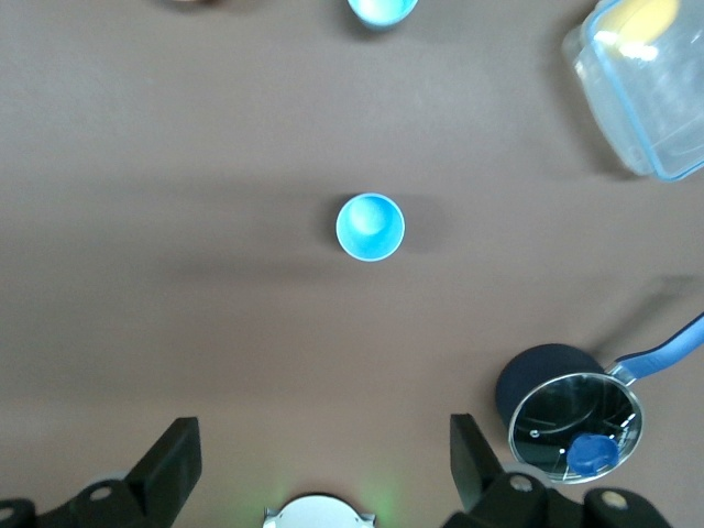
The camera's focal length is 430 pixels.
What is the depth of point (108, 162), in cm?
54.3
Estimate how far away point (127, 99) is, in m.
0.519
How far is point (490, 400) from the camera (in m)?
0.635
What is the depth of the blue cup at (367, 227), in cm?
53.8
